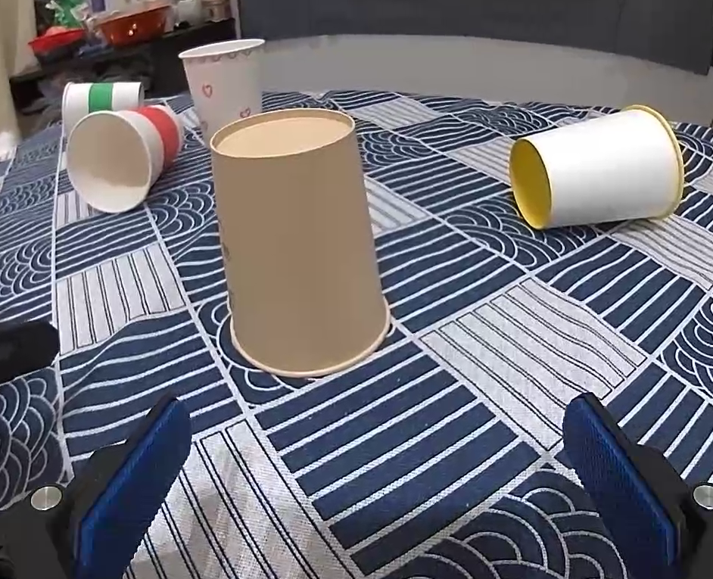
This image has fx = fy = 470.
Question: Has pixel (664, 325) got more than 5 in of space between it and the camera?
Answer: Yes.

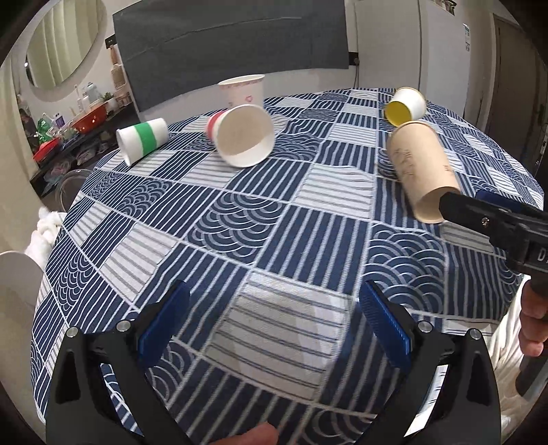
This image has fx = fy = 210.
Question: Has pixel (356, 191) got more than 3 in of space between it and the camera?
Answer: Yes.

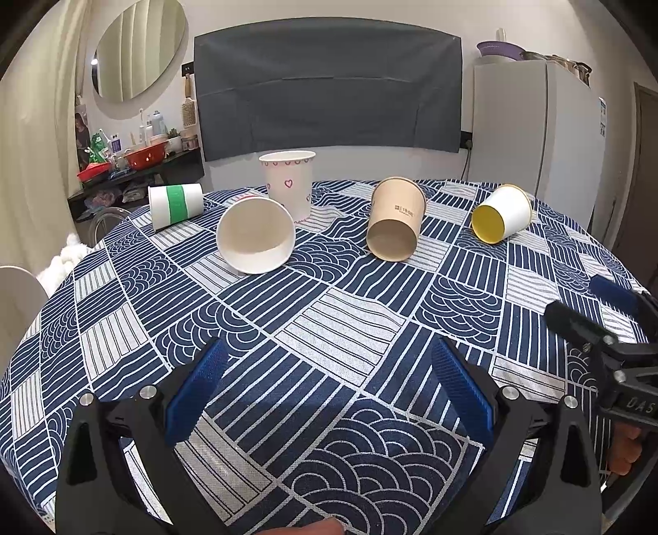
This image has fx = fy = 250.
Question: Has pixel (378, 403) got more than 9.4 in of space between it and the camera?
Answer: No.

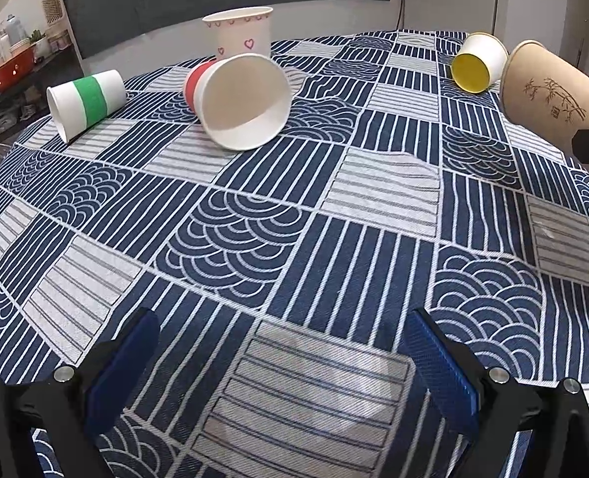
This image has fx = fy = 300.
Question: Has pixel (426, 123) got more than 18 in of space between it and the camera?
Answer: No.

